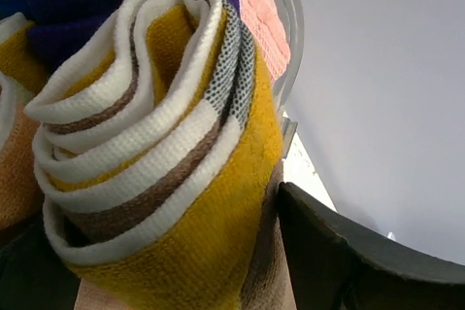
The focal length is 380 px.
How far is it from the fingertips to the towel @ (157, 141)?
The towel @ (157, 141) is 2.6 inches away.

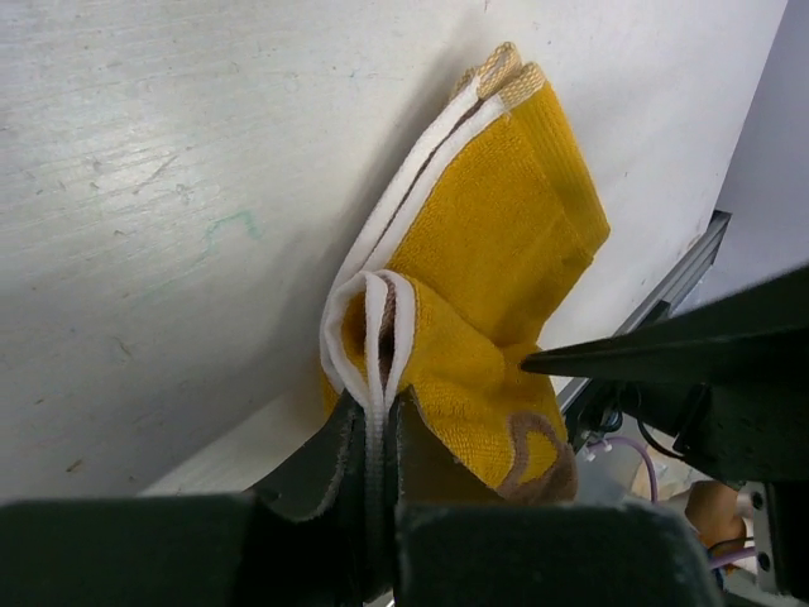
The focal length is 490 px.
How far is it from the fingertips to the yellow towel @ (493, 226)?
The yellow towel @ (493, 226) is 2.8 inches away.

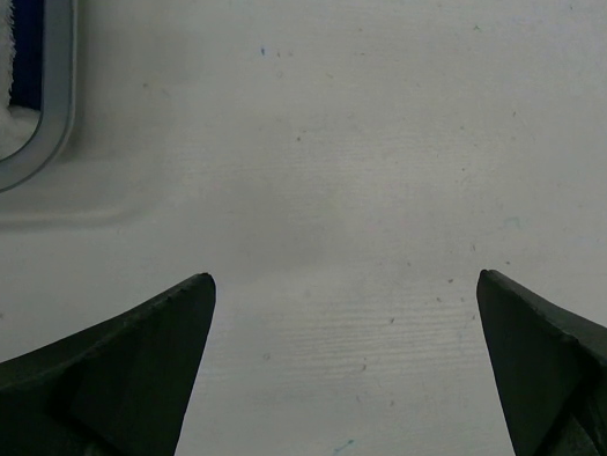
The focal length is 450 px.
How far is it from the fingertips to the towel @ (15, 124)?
The towel @ (15, 124) is 7.4 inches away.

